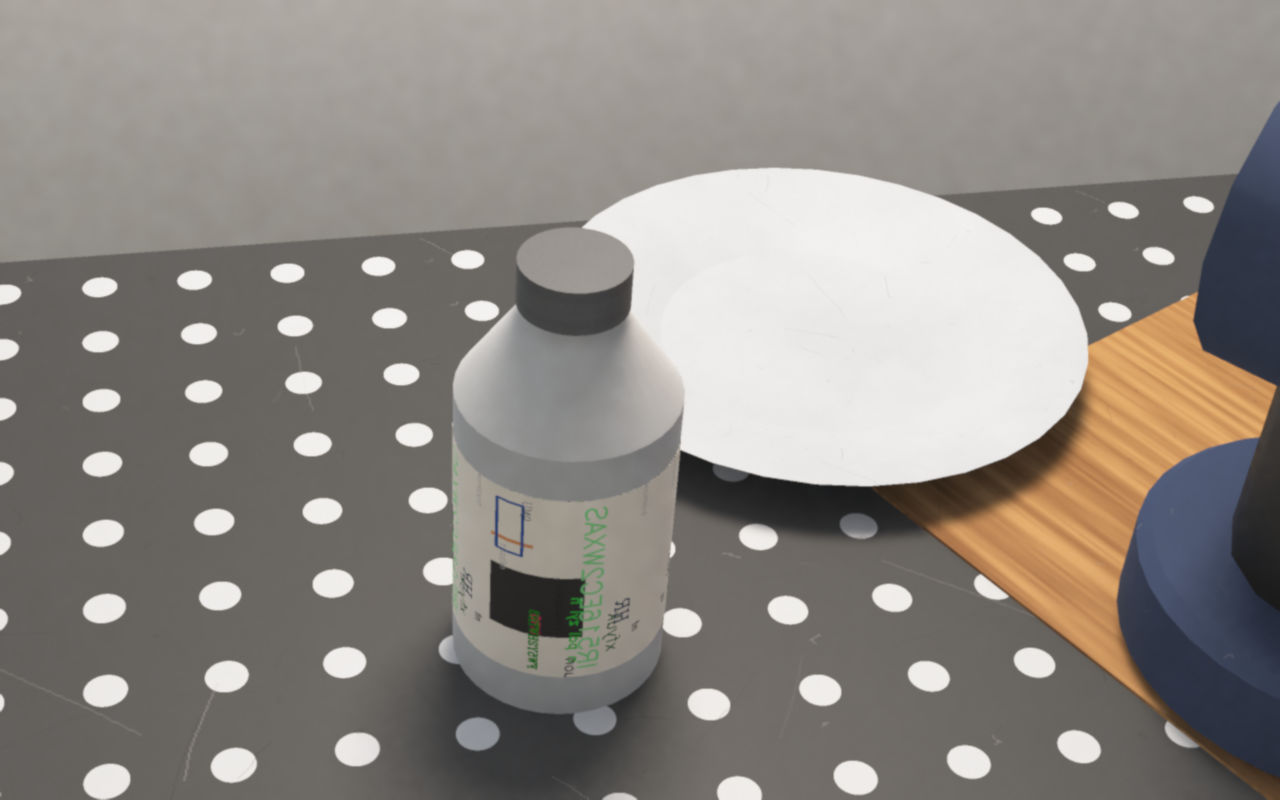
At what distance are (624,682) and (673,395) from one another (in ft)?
0.305

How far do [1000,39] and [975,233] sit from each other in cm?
39.3

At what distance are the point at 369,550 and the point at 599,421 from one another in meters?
0.135

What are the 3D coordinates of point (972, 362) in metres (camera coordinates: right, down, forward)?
(0.118, -0.013, 0.681)

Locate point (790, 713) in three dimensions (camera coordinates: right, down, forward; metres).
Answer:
(0.043, 0.090, 0.552)

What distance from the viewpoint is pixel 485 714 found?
1.787ft

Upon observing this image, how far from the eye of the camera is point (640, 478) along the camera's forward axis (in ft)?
1.646

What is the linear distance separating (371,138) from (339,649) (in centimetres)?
52.6

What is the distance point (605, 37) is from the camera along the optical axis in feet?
3.388

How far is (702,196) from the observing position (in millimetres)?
741

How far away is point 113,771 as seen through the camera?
520 millimetres

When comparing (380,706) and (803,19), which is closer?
(380,706)

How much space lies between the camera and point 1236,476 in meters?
0.592

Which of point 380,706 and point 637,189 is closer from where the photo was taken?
point 380,706

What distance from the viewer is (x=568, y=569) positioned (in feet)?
1.679

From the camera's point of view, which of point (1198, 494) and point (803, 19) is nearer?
point (1198, 494)

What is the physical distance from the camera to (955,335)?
27.39 inches

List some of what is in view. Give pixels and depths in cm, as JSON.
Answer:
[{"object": "bottle", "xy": [564, 484], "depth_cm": 49.4}]
